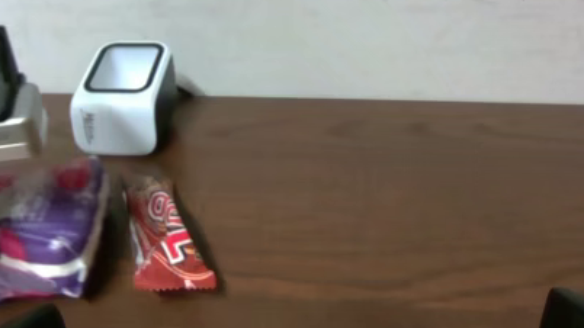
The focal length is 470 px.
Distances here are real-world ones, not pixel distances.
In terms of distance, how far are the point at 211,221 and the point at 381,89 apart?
0.299m

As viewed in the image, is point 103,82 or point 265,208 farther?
point 103,82

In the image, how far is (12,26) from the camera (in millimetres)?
592

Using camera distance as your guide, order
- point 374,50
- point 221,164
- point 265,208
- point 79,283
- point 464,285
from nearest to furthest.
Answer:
point 79,283
point 464,285
point 265,208
point 221,164
point 374,50

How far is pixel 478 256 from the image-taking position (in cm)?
35.3

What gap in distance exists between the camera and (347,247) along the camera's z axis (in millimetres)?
363

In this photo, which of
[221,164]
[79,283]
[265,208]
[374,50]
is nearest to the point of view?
[79,283]

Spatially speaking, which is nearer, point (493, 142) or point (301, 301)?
point (301, 301)

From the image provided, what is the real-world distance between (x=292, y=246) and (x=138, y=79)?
25.2 cm

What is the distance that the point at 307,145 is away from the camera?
0.503m

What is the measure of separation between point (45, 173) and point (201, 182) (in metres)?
0.137

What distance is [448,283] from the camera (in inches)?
12.99

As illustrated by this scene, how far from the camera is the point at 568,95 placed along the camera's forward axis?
0.569 meters

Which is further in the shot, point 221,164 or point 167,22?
point 167,22

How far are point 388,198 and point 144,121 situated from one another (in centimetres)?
24.5

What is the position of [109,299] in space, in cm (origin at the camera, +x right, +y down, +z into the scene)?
(-12.5, 9.3, 32.1)

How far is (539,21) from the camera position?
0.528 meters

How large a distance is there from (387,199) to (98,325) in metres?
0.250

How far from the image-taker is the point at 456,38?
21.49 inches

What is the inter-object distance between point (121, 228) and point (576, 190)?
1.314 ft

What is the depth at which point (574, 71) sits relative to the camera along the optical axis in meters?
0.554

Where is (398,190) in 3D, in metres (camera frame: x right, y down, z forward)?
(0.097, 0.025, 0.428)

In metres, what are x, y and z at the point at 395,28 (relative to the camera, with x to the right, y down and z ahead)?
(0.121, -0.158, 0.548)
